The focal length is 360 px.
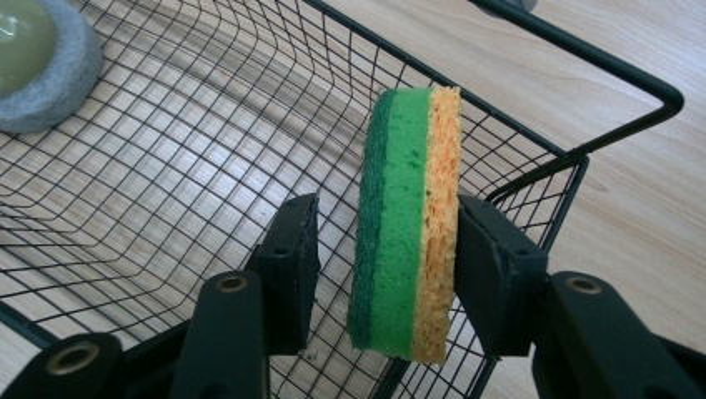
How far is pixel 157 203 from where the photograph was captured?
7.56 inches

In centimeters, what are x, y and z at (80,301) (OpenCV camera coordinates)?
(-13.5, 5.1, 17.8)

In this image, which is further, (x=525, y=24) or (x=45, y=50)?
(x=45, y=50)

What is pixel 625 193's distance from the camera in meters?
0.21

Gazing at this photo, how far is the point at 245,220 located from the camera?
193mm

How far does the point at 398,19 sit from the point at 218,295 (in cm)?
22.1

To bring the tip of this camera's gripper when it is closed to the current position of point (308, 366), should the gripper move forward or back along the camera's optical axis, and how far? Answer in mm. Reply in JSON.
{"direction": "forward", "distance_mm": 66}

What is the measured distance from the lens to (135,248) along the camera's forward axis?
0.18m

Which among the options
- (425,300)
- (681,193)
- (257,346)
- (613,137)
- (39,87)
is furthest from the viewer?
(681,193)

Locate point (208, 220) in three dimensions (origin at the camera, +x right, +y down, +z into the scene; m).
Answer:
(-0.076, 0.011, 0.192)

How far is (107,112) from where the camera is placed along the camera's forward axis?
0.666 ft

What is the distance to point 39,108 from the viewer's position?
182mm

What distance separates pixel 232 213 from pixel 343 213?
0.06 metres

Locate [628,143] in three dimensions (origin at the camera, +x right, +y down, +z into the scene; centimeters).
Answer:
(17.0, -3.4, 22.1)

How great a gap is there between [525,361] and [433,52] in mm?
185

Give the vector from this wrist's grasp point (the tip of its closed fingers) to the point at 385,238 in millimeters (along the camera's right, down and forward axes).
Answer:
(-1, 2, -31)

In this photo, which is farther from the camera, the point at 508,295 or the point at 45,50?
the point at 45,50

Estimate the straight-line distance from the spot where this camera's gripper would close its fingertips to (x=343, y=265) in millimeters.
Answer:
83

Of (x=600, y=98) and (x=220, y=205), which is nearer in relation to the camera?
(x=220, y=205)

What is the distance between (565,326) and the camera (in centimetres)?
5.9

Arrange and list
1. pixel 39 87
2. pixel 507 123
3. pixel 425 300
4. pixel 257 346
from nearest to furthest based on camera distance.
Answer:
pixel 257 346 < pixel 425 300 < pixel 507 123 < pixel 39 87

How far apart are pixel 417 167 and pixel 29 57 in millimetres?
208

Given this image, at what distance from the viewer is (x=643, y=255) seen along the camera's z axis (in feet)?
0.67

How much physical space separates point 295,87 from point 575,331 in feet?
0.63

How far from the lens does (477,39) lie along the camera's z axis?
0.763 feet

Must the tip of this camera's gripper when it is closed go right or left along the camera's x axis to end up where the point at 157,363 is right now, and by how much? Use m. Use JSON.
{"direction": "left", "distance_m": 0.041}

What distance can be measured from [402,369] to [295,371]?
0.173ft
